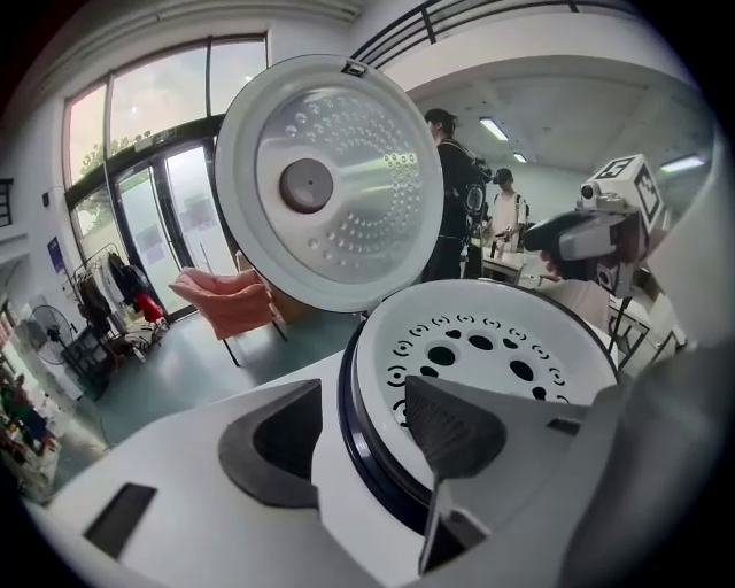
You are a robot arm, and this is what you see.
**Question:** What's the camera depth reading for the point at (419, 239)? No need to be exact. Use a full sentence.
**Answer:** Seen from the camera, the point at (419, 239) lies at a depth of 0.2 m.

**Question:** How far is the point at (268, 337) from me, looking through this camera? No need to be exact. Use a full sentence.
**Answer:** In camera coordinates, the point at (268, 337) has a depth of 1.6 m.

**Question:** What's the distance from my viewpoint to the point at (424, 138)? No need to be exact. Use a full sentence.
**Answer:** Measured from the camera, the point at (424, 138) is 0.2 m away.

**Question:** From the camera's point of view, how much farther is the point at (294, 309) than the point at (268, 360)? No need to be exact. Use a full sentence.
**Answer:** From the viewpoint, the point at (294, 309) is farther than the point at (268, 360) by approximately 0.4 m.

